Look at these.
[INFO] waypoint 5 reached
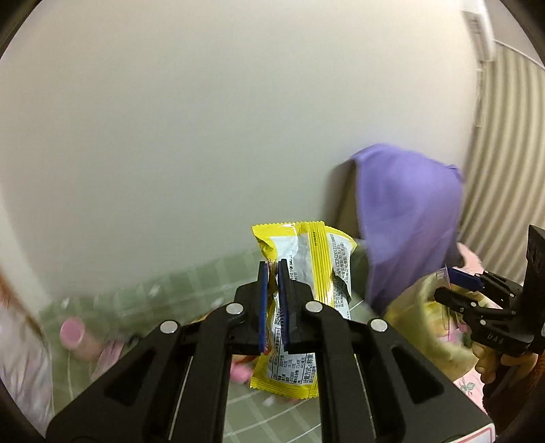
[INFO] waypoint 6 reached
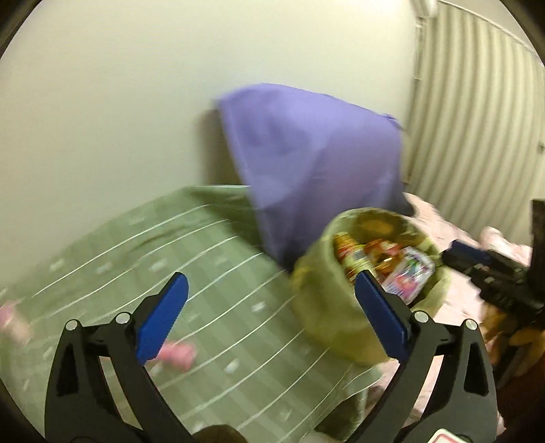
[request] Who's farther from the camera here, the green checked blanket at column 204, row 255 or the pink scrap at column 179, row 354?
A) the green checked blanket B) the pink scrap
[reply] A
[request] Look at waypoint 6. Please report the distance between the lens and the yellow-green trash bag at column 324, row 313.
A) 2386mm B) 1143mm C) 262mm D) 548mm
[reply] C
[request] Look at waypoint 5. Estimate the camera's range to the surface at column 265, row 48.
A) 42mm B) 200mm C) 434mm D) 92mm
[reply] B
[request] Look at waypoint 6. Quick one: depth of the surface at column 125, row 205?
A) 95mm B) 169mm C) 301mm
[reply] C
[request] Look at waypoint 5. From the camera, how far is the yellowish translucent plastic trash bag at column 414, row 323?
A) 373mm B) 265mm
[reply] B
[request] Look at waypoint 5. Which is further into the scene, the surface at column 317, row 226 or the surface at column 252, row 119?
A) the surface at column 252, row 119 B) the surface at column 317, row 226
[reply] A
